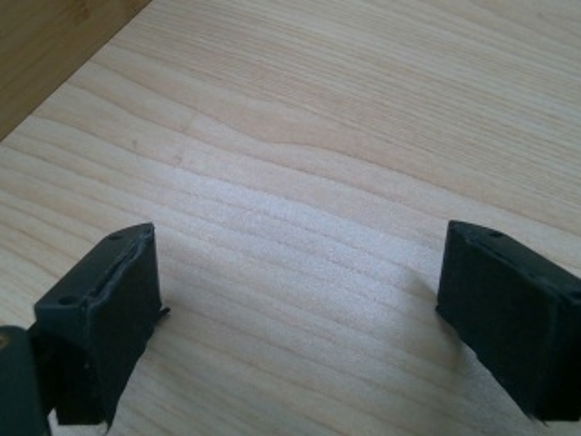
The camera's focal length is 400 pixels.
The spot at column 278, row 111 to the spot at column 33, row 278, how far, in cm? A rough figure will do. 9 centimetres
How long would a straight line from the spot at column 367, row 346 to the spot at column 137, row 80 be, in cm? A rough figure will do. 12 centimetres
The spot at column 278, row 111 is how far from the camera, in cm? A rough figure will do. 14 centimetres
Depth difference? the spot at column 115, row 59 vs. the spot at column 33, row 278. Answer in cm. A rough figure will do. 4 centimetres
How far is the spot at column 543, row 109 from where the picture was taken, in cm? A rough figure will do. 14 centimetres
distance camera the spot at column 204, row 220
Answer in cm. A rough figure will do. 11 centimetres
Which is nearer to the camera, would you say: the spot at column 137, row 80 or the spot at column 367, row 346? The spot at column 367, row 346
